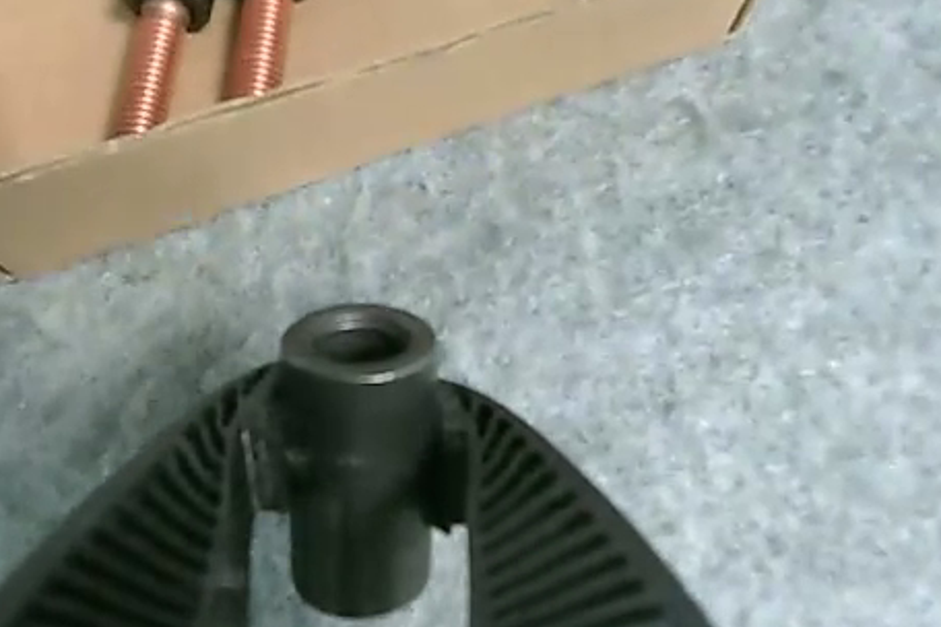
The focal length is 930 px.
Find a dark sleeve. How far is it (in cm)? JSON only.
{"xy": [355, 500], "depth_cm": 11.3}
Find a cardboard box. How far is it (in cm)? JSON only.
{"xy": [347, 139], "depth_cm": 16.6}
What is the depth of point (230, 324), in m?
0.168
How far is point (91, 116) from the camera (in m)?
0.187
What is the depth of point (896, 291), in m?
0.160
